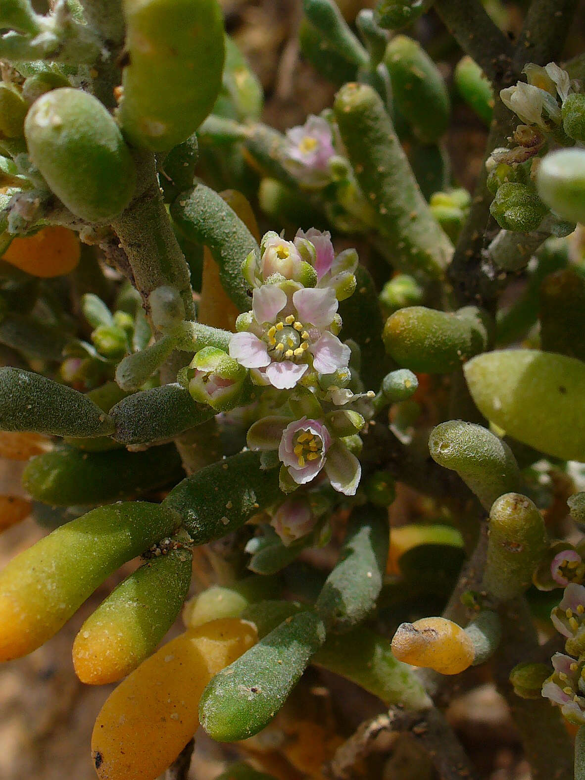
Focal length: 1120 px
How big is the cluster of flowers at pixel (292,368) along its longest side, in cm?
Around 2 centimeters long.

